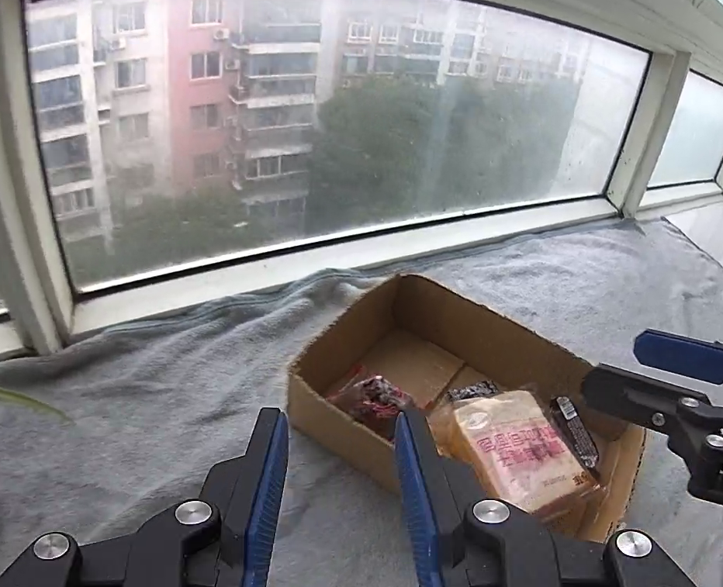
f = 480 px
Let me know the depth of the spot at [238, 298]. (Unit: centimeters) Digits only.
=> 44.5
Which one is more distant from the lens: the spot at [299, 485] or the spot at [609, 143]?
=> spot at [609, 143]
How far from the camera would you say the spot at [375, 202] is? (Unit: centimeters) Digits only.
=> 53.0
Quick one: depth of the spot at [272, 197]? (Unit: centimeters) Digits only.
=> 45.9
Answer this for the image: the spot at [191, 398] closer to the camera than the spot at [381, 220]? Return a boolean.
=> True
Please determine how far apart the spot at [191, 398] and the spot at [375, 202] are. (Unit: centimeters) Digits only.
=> 29.4
